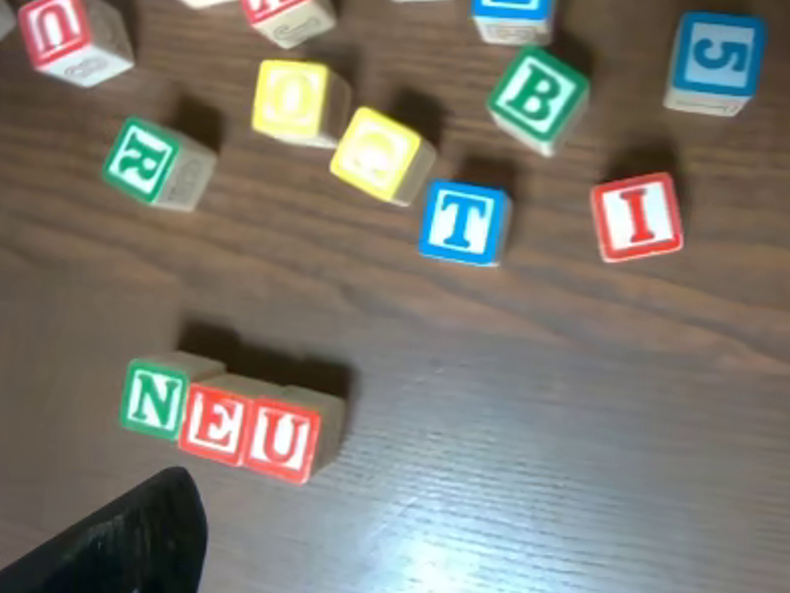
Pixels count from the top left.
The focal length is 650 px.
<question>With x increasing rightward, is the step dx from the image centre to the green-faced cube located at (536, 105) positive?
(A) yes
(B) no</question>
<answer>(A)</answer>
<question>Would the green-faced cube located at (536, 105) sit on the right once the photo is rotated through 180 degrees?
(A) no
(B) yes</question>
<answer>(A)</answer>
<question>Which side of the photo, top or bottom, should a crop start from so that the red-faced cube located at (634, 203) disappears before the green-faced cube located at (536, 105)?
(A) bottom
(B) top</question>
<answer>(A)</answer>
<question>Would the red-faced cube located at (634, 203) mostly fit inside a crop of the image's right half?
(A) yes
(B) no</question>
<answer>(A)</answer>
